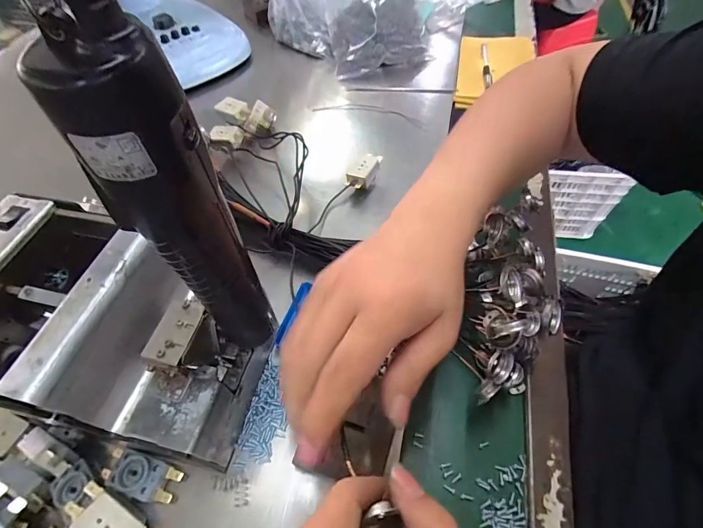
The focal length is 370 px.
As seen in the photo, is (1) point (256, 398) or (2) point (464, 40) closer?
(1) point (256, 398)

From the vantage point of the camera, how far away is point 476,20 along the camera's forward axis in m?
0.81

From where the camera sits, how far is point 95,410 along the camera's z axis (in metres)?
0.22

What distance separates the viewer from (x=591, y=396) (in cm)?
30.0

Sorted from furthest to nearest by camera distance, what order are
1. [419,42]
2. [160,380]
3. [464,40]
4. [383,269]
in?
[464,40], [419,42], [160,380], [383,269]

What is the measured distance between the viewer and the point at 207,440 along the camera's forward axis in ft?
0.78

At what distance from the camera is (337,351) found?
171 mm

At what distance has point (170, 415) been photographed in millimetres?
234

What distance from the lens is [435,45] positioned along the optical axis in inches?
25.56

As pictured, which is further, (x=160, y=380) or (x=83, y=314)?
(x=160, y=380)

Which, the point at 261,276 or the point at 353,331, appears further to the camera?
the point at 261,276

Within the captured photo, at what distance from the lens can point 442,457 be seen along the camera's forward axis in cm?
30.6

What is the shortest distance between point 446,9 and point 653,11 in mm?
1699

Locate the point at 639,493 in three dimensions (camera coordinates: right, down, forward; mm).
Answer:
(197, 157, 252)

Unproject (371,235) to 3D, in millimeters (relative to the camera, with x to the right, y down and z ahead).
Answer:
(35, -48, 632)

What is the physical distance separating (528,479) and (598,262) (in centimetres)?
90.4

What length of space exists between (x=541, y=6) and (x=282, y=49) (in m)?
1.03

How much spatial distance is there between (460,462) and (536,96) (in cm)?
32.1

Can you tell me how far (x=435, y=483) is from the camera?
0.29m

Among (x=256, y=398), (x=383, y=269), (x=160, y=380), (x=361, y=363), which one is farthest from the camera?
(x=256, y=398)

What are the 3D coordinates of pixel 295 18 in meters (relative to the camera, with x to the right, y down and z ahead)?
(-0.098, -0.429, 0.644)

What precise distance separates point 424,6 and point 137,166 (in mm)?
790

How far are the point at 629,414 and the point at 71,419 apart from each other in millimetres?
366
